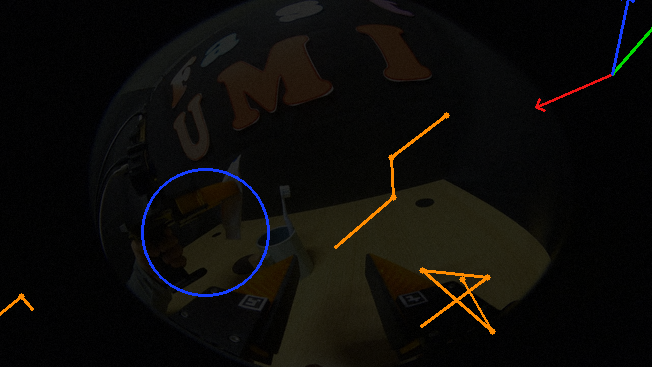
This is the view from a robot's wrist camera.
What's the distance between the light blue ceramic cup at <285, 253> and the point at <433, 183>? roughly 51.8 centimetres
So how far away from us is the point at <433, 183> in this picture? roughly 48.3 centimetres
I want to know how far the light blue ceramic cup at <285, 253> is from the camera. roughly 23.2 centimetres
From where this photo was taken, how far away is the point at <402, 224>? roughly 33.3 centimetres
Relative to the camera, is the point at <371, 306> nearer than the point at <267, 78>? yes
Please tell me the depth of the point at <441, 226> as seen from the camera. roughly 26.6 centimetres
